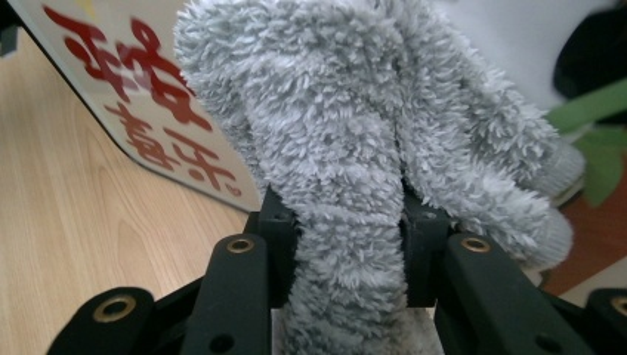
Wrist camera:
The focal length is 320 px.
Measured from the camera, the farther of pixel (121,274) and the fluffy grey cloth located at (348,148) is pixel (121,274).
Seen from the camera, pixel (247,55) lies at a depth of 77 millimetres.
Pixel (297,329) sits 80 millimetres from the camera.
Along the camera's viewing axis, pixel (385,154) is 78 millimetres out.
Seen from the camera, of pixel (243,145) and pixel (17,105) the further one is pixel (17,105).
